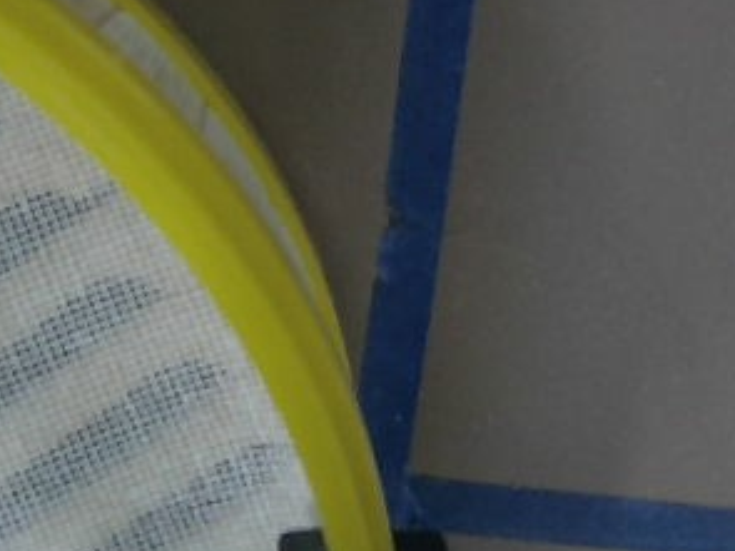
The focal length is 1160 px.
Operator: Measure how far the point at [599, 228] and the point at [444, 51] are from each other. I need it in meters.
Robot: roughly 0.038 m
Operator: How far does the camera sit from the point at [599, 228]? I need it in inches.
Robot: 7.4 in.
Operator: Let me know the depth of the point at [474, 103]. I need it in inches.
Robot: The depth is 7.1 in.
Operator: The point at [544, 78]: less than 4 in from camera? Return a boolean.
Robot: false
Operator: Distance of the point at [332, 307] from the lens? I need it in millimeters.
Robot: It's roughly 185 mm from the lens.
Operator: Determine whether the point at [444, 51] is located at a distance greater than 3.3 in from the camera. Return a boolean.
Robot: true
